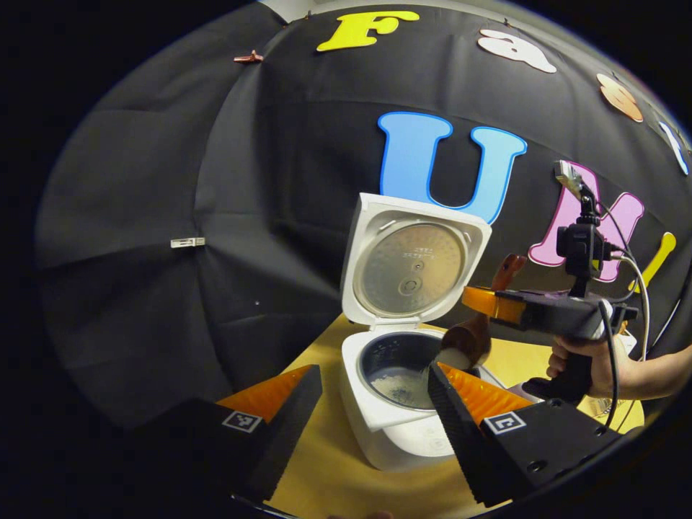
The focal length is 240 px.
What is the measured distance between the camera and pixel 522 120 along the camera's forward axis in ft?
1.043

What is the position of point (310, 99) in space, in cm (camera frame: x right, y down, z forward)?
(-11.4, -48.1, 47.3)

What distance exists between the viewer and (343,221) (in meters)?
0.597

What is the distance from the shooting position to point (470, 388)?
3.63 inches

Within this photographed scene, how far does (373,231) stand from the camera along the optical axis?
12.50 inches

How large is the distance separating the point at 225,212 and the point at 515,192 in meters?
0.761

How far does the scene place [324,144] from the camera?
0.518 meters

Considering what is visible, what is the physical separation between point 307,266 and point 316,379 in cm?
59.4

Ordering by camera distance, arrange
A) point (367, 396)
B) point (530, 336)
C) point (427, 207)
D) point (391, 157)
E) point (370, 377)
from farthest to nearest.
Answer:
point (530, 336)
point (391, 157)
point (370, 377)
point (427, 207)
point (367, 396)

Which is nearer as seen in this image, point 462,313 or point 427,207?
point 427,207

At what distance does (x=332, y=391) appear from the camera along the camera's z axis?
40.8cm

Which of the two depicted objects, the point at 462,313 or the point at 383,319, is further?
the point at 462,313

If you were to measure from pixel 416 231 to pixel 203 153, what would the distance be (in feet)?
1.973

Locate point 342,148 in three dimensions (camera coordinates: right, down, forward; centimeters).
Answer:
(-1.8, -30.9, 50.8)

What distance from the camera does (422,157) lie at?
451mm

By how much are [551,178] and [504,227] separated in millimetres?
195

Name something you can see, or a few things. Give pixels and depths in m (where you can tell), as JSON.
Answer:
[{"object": "rice cooker", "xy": [395, 403], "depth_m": 0.236}, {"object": "wooden spoon", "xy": [470, 339]}, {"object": "pale wooden table", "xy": [348, 489]}]

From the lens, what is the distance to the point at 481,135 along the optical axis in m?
0.376
